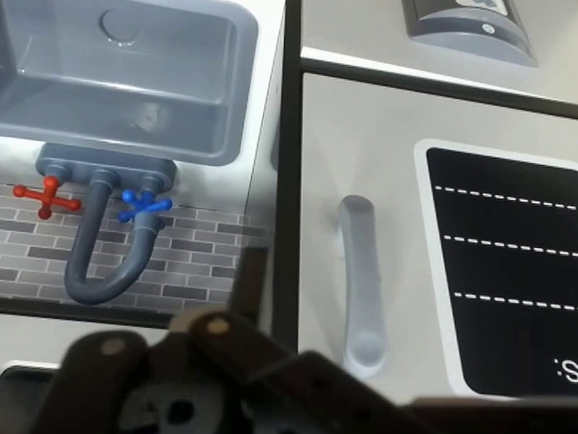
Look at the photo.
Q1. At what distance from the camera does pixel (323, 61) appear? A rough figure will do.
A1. approx. 42cm

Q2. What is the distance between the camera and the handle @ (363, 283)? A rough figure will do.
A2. approx. 28cm

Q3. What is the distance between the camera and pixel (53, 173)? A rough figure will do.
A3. approx. 58cm

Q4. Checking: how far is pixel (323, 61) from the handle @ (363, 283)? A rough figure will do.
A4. approx. 20cm

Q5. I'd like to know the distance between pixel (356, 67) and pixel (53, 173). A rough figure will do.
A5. approx. 33cm

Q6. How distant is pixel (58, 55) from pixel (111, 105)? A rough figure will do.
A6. approx. 7cm

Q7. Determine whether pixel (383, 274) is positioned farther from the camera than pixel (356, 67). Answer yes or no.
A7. no

